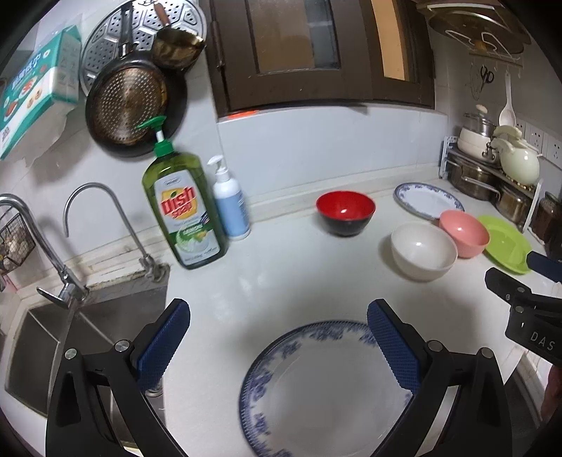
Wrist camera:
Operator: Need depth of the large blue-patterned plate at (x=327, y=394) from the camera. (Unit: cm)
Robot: about 20.0 cm
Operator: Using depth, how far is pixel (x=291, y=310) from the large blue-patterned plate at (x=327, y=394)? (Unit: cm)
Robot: about 13.9 cm
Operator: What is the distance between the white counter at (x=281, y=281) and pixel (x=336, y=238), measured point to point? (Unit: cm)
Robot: about 15.3 cm
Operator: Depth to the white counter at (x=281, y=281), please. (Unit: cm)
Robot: about 36.2 cm
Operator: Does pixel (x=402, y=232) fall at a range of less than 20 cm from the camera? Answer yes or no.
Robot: no
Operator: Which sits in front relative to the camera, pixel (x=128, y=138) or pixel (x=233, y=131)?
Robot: pixel (x=128, y=138)
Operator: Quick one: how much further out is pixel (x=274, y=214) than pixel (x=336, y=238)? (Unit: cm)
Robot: about 8.9 cm
